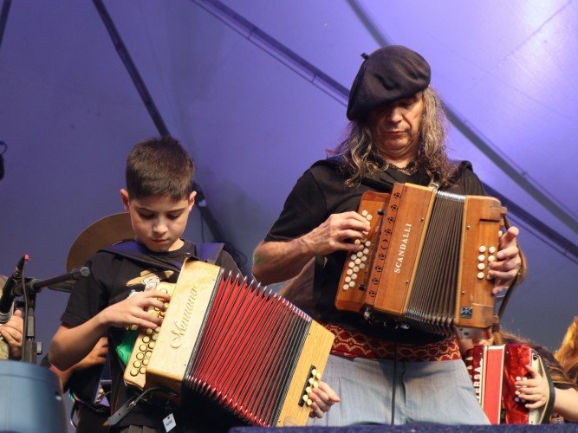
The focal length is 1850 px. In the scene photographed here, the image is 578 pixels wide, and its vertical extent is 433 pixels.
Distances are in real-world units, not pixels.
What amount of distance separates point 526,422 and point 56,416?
3.53 m

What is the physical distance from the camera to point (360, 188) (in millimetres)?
6173

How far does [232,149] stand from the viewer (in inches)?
518

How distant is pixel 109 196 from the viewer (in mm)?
13142

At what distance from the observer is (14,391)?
444 cm

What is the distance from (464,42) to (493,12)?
0.90ft

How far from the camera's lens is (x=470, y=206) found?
19.0ft

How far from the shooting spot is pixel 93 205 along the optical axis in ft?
42.9

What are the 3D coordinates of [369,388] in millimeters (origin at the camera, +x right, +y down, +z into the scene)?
(246, 526, 5662)

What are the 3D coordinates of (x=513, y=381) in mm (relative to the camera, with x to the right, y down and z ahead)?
(949, 698, 7837)

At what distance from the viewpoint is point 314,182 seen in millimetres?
6278

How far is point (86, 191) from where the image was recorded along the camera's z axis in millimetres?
13063

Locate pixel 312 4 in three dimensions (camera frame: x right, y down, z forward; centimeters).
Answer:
(16, -145, 1269)

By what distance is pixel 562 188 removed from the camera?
12.8 m

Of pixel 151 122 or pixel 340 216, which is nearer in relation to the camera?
pixel 340 216

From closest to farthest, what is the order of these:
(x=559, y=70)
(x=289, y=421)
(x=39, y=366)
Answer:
(x=39, y=366), (x=289, y=421), (x=559, y=70)

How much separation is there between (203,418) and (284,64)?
7.59 meters

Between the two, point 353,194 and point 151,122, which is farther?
point 151,122

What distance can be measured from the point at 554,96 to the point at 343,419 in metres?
7.26

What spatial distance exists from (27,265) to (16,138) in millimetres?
890

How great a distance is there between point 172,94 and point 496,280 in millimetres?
7819

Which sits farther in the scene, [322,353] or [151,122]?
[151,122]

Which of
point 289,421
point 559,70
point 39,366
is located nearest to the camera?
point 39,366
